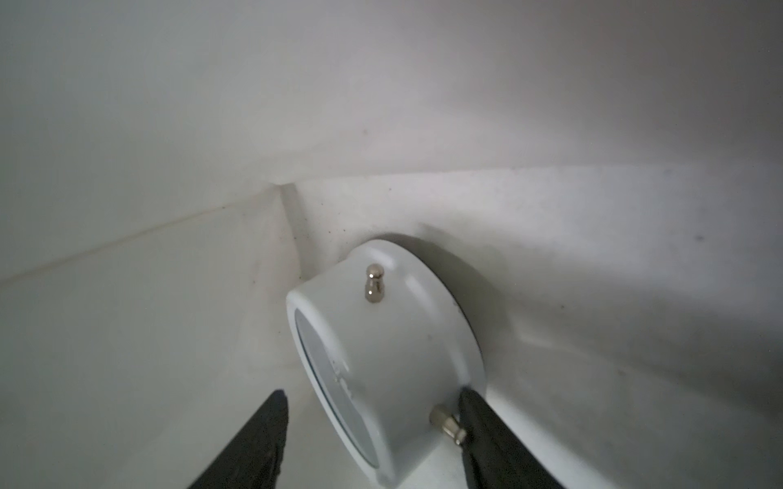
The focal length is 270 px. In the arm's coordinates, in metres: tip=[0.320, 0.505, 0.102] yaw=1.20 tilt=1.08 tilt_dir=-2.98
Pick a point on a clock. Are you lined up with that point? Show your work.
Clock: pixel (394, 339)
Going straight down, the gripper lands at: (383, 402)
Error right in the image ≈ 0.007 m
Error up in the image ≈ 0.019 m
Image right, in the arm's axes = (cos(yaw), sin(yaw)) = (cos(1.20), sin(1.20)) = (0.362, 0.932)
Image up, in the arm's axes = (-sin(yaw), cos(yaw)) = (-0.932, 0.362)
Move = error right × image right + error up × image up = 0.007 × (0.362, 0.932) + 0.019 × (-0.932, 0.362) = (-0.015, 0.013) m
New position = tip + move = (0.320, 0.505) + (-0.015, 0.013) = (0.305, 0.518) m
Length of the move = √((-0.015)² + 0.013²) = 0.01985 m
Lined up (within 0.02 m)? 0.01985 < 0.02, so yes
